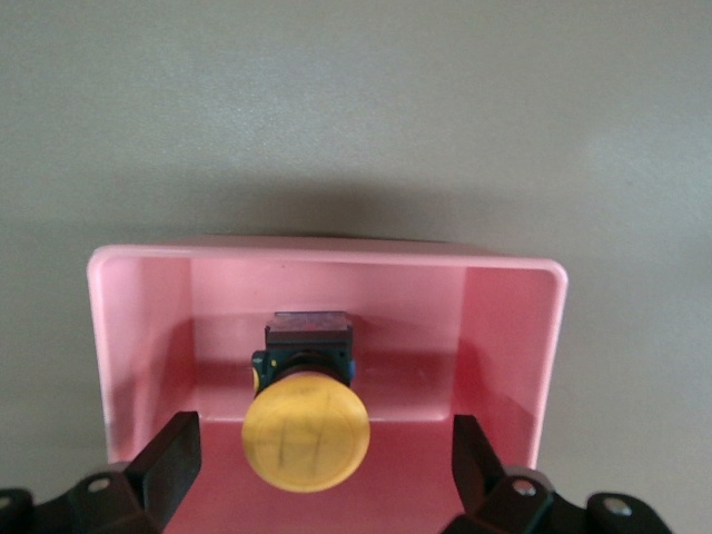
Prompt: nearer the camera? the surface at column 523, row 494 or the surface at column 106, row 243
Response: the surface at column 523, row 494

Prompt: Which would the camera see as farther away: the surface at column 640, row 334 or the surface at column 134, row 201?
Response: the surface at column 640, row 334

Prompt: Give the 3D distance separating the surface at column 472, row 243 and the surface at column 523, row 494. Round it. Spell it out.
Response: five inches

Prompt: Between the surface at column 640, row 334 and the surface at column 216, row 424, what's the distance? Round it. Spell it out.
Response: nine inches

